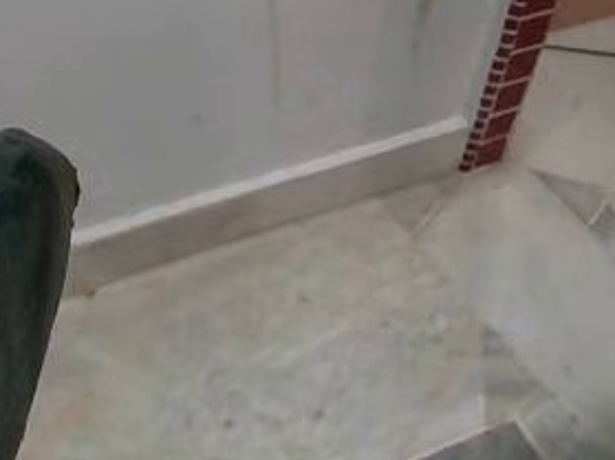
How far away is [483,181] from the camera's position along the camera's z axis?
44.80 inches

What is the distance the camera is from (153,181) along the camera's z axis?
3.073 ft

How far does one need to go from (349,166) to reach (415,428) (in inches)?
11.94

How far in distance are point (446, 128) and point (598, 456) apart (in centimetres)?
40.3

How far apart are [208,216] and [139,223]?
7.8 cm

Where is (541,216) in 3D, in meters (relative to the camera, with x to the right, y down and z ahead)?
(0.289, -0.018, 1.111)

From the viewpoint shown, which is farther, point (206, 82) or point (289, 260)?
point (289, 260)

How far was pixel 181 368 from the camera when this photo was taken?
37.31 inches

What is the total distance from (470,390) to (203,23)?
47.1cm

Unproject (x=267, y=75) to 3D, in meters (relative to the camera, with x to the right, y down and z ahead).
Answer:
(-0.040, -0.156, 0.891)

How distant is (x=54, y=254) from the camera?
93 mm

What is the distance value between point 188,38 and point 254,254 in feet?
1.024

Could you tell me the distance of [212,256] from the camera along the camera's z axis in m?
1.036

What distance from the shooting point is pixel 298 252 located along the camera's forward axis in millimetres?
1050

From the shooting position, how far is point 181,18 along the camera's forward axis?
790 mm

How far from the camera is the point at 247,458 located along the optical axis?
897mm

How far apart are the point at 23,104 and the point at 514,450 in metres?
0.584

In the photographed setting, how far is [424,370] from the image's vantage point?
968 mm

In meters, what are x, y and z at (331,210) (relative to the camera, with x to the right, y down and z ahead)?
(0.029, -0.026, 1.087)
